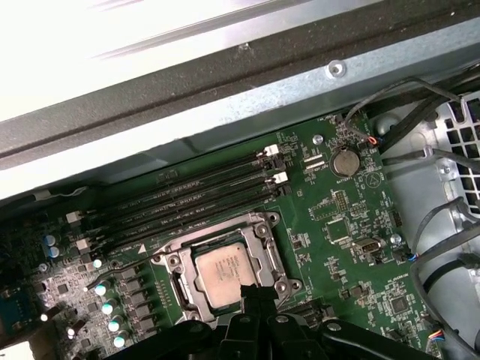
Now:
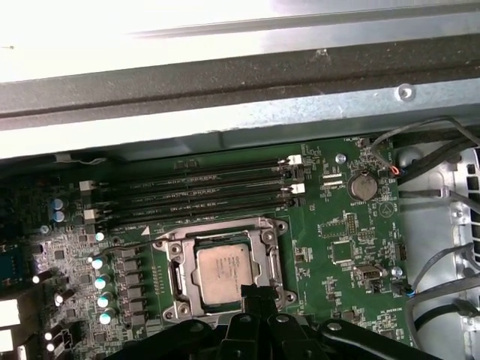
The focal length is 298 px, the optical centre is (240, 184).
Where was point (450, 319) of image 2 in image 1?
[458, 275]
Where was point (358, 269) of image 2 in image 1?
[356, 244]
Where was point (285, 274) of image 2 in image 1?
[286, 263]
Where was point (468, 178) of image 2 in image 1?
[448, 132]
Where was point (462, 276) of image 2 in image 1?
[461, 229]
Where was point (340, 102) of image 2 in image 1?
[273, 91]
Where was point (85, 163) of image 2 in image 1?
[67, 196]
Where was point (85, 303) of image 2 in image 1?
[97, 330]
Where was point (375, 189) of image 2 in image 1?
[357, 162]
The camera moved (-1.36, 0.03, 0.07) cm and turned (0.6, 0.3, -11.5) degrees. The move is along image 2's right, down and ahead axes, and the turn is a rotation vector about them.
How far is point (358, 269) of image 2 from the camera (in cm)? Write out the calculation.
Match in image 1: (356, 244)
Lens distortion: small
Corrected for the turn = (356, 244) rotated by (-0.6, -0.3, 11.5) degrees = (340, 269)
Shift in x = 340 - 358 = -18 px
Pixels from centre = 340 - 240 = 100 px
Depth = (focal length · move right - pixels from centre · move ahead) / shift = (298 · (-1.36) - 100 · 0.07) / (-18) = (-405.28 - 7) / (-18) = -412.28 / (-18) = 22.9 cm
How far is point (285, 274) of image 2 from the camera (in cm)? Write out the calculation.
Match in image 1: (286, 263)
Lens distortion: small
Corrected for the turn = (286, 263) rotated by (-0.6, -0.3, 11.5) degrees = (268, 274)
Shift in x = 268 - 285 = -17 px
Pixels from centre = 268 - 240 = 28 px
Depth = (focal length · move right - pixels from centre · move ahead) / shift = (298 · (-1.36) - 28 · 0.07) / (-17) = (-405.28 - 1.96) / (-17) = -407.24 / (-17) = 24.0 cm
